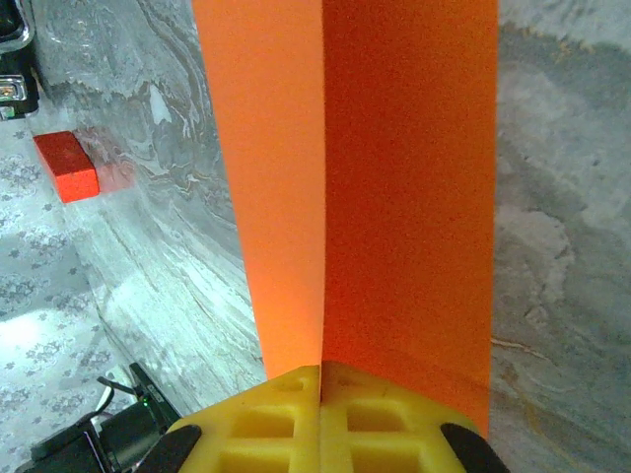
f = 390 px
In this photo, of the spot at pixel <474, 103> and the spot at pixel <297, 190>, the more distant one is the spot at pixel <297, 190>.
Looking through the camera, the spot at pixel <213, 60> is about 12.8 cm away.
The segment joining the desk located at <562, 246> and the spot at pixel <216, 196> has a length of 12.9 cm.
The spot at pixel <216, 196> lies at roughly 16.1 cm from the camera.
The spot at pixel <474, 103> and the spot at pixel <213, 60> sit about 9.4 cm from each other.
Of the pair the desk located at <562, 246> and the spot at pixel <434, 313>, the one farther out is the spot at pixel <434, 313>.
